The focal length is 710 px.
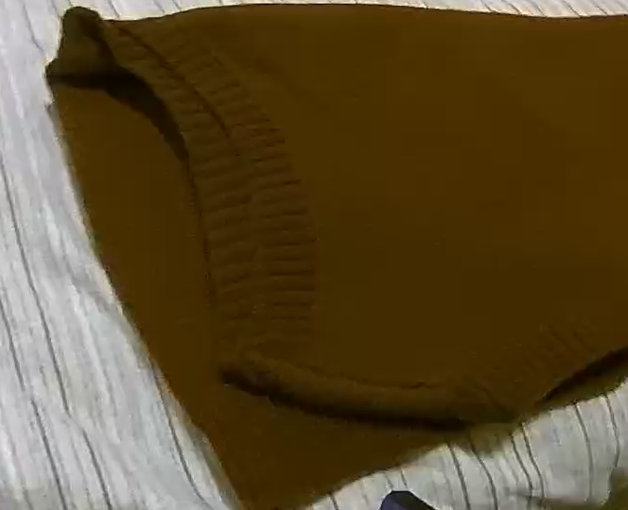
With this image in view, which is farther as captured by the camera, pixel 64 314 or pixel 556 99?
pixel 556 99

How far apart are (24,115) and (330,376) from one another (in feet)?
0.671

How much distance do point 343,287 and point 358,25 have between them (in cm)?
17.6

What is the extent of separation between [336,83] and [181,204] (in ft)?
0.380

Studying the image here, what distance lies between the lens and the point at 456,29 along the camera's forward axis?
0.426 meters

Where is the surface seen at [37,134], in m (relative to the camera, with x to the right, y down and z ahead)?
(-0.136, -0.064, 0.331)

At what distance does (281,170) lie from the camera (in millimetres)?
338

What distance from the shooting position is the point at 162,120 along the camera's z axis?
341 millimetres

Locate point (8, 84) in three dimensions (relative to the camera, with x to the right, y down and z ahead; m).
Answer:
(-0.159, -0.096, 0.345)

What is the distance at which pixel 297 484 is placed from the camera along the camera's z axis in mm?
260

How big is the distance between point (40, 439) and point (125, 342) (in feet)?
0.180

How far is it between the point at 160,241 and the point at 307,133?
3.86 inches

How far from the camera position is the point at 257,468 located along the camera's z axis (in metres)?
0.260

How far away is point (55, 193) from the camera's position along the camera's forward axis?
12.40 inches

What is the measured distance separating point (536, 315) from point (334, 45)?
0.185 meters

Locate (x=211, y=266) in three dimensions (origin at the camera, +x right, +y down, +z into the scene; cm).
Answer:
(-4.4, 0.5, 30.4)

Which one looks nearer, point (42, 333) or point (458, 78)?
point (42, 333)

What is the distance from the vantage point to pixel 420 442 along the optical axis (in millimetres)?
281

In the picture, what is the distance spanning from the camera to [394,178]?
1.164ft

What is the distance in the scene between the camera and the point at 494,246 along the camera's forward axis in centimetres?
34.2

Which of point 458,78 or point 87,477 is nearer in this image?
point 87,477
